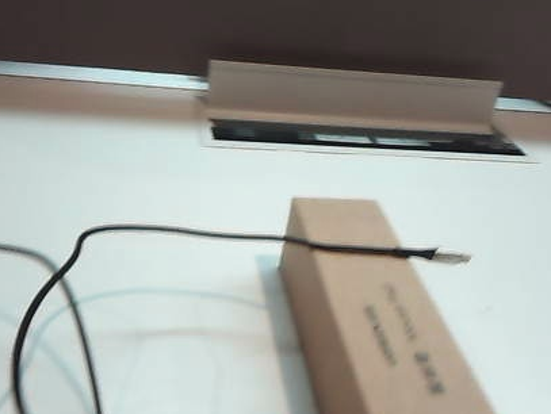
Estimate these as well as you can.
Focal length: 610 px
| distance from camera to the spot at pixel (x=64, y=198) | 52.3 centimeters. |
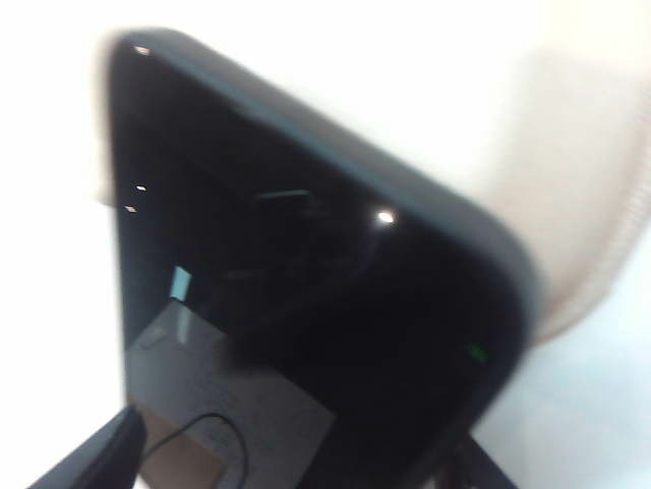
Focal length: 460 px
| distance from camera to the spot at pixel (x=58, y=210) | 25.1 centimeters. |
